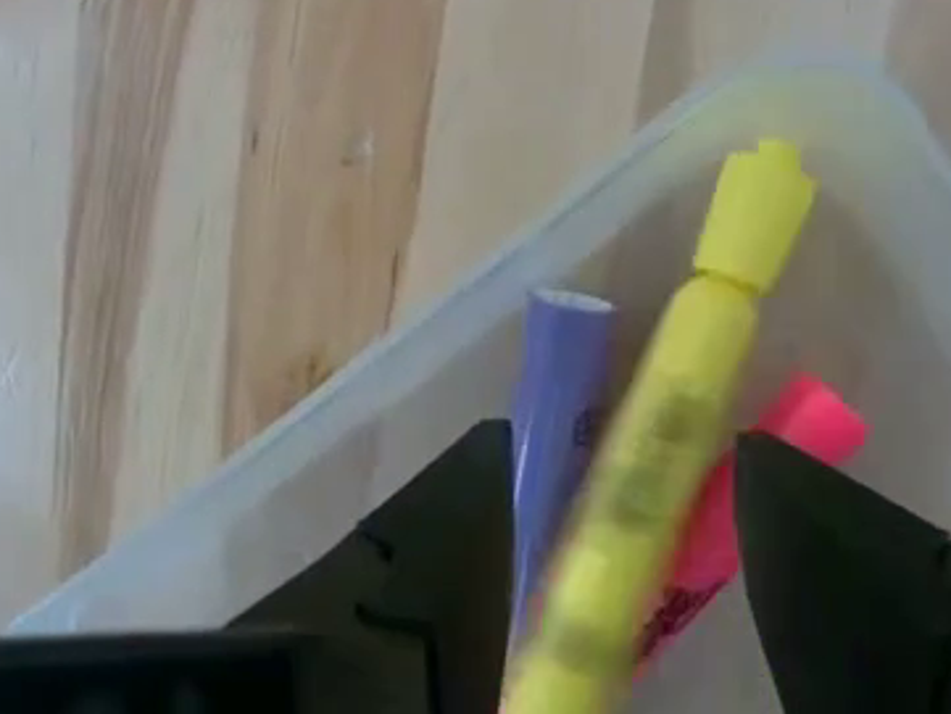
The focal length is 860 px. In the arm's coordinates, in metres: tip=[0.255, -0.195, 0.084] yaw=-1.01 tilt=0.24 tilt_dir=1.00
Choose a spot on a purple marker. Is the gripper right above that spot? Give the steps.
Purple marker: pixel (567, 320)
Where the gripper would land: (639, 378)
Gap right in the image ≈ -0.014 m
Gap up in the image ≈ 0.010 m
Image right, in the arm's axes = (cos(yaw), sin(yaw)) = (cos(-1.01), sin(-1.01)) = (0.532, -0.847)
Image up, in the arm's axes = (-sin(yaw), cos(yaw)) = (0.847, 0.532)
Move = gap right * image right + gap up * image up = -0.014 * (0.532, -0.847) + 0.010 * (0.847, 0.532) = (0.001, 0.017) m
Target = tip + move = (0.255, -0.195) + (0.001, 0.017) = (0.256, -0.178) m
Length of the move = sqrt(0.001^2 + 0.017^2) = 0.017 m
Lined up (within 0.02 m)? 0.017 < 0.02, so yes
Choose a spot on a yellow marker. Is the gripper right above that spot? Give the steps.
Yellow marker: pixel (662, 441)
Where the gripper would land: (639, 378)
Gap right in the image ≈ 0.005 m
Gap up in the image ≈ -0.011 m
Image right, in the arm's axes = (cos(yaw), sin(yaw)) = (cos(-1.01), sin(-1.01)) = (0.532, -0.847)
Image up, in the arm's axes = (-sin(yaw), cos(yaw)) = (0.847, 0.532)
Move = gap right * image right + gap up * image up = 0.005 * (0.532, -0.847) + (-0.011) * (0.847, 0.532) = (-0.007, -0.010) m
Target = tip + move = (0.255, -0.195) + (-0.007, -0.010) = (0.248, -0.205) m
Length of the move = sqrt((-0.007)^2 + (-0.010)^2) = 0.012 m
Lined up (within 0.02 m)? 0.012 < 0.02, so yes
